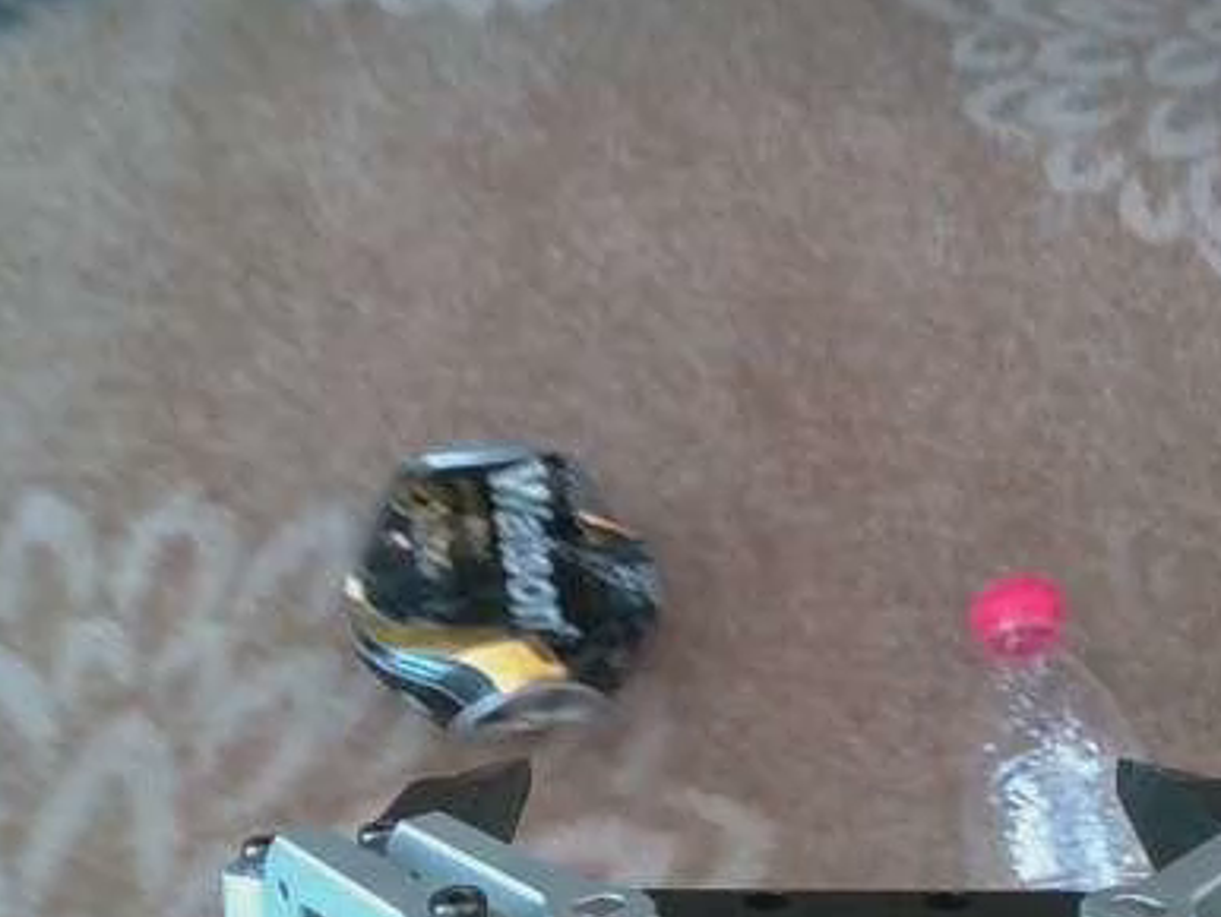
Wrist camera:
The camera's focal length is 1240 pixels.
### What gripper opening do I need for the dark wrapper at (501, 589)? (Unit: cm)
Approximately 9.8 centimeters.

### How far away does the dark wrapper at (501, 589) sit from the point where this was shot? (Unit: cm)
Somewhere near 40.7 centimeters.

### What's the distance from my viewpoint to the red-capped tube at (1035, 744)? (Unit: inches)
That's 16.9 inches.

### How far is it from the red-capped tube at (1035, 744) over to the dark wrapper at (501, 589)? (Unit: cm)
Roughly 19.0 centimeters in a straight line.

